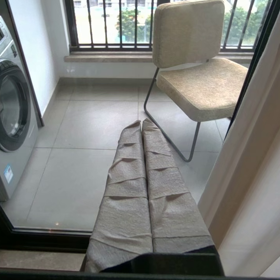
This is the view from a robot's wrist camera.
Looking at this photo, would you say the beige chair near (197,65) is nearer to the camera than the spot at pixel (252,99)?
No

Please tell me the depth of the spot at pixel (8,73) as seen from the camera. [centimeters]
120.9 cm

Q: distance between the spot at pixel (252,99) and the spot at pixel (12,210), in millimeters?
1347 mm

